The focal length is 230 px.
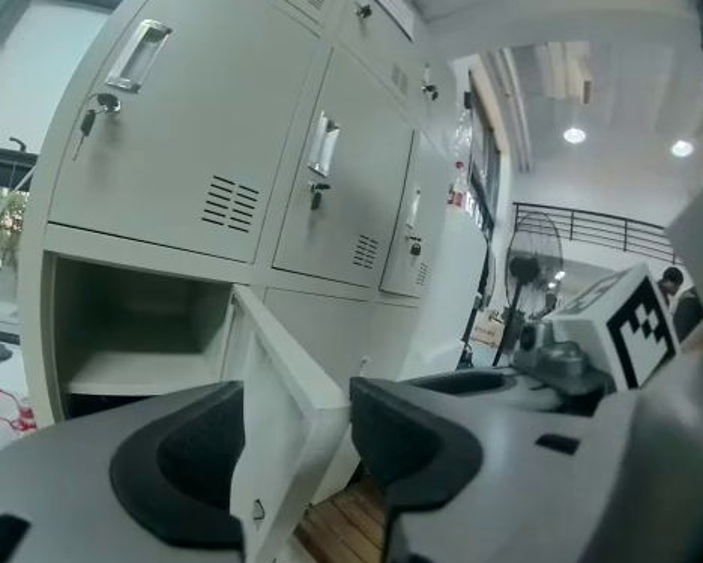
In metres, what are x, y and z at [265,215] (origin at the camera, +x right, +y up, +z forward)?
(-0.119, 0.094, 0.294)

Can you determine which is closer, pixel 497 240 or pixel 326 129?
pixel 326 129

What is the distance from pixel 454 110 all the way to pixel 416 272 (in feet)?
2.115

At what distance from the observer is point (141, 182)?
0.167m

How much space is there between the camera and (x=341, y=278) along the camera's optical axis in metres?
0.437

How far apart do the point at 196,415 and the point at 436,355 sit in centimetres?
84.5

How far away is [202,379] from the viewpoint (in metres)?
0.337

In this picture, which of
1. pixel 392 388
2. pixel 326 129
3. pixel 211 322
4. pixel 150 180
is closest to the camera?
pixel 392 388

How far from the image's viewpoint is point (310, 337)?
411 mm

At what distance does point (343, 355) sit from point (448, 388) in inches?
13.94

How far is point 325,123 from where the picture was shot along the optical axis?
0.331 m

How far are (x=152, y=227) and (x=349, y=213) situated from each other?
12.64 inches

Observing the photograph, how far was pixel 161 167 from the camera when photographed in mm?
179

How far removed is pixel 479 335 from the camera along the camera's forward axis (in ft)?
13.820

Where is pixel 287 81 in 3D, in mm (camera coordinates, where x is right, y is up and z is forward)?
(-80, 303, 264)

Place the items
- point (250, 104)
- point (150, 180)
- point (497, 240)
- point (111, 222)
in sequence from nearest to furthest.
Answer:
point (111, 222)
point (150, 180)
point (250, 104)
point (497, 240)

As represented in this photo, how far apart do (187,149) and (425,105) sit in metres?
0.657

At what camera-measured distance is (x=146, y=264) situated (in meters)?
0.190

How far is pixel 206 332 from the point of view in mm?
398

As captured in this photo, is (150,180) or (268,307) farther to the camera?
(268,307)

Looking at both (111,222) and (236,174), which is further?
(236,174)

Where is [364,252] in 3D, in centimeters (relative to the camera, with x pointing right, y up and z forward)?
(2.7, 5.9, 47.2)

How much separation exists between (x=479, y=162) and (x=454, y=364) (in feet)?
13.747
